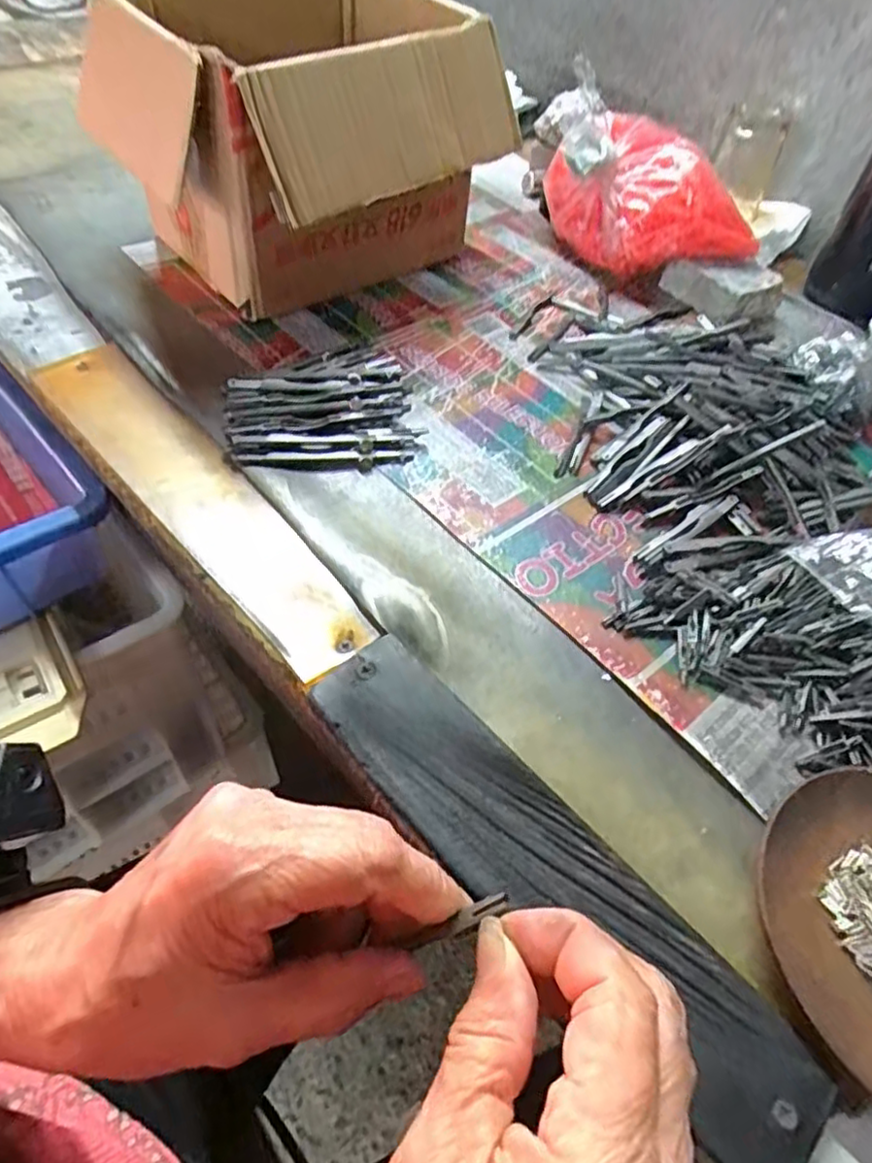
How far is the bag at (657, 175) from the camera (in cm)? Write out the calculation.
Edge pixels: (557, 97), (755, 253)
True size ~ 20.2 cm
Size in pixels = sqrt((755 - 557)**2 + (253 - 97)**2) = 252 px
Focal length ~ 660 px
Depth = focal length * true size / size in pixels = 660 * 20.2 / 252 = 52.9 cm
